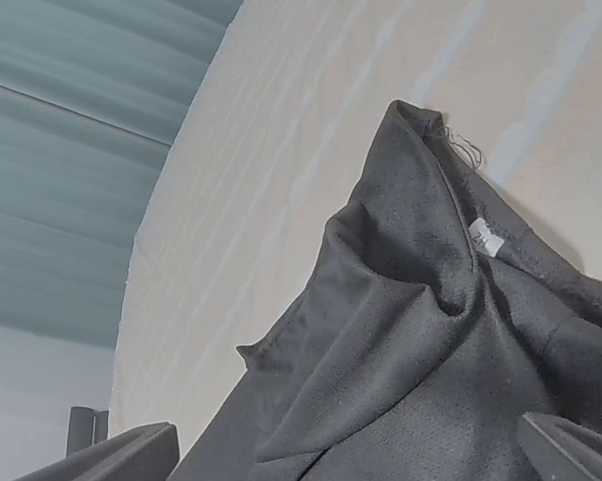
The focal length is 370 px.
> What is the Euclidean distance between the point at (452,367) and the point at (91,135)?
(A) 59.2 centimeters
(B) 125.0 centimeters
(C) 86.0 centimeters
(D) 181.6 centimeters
D
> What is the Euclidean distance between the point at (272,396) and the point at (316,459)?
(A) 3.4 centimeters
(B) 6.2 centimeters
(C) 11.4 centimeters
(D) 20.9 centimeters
B
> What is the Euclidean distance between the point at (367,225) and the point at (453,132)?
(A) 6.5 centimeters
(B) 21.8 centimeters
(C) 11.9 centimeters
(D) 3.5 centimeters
A
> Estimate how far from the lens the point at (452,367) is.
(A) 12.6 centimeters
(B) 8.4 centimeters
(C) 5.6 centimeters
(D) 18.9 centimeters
A
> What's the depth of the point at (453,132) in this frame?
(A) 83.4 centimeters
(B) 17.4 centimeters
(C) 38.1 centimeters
B
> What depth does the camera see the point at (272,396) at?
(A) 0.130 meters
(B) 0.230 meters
B
